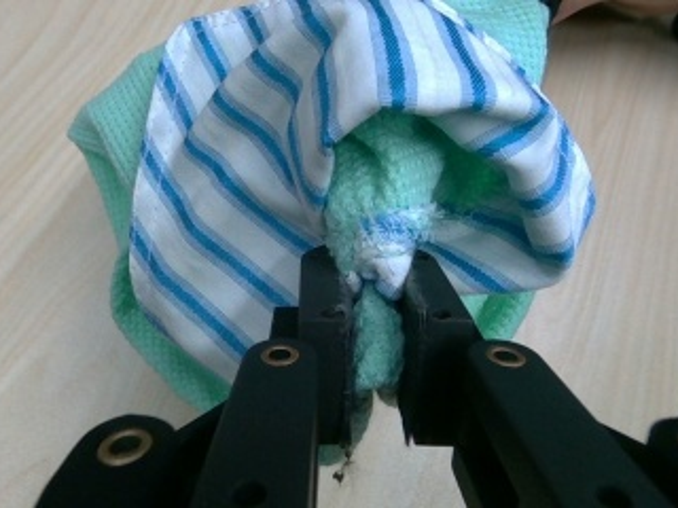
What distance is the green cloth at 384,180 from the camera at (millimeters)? around 89mm
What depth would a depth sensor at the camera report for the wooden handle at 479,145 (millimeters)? can't see any wooden handle
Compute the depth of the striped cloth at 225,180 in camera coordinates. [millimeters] around 98mm
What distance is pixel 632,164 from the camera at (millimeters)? around 263mm
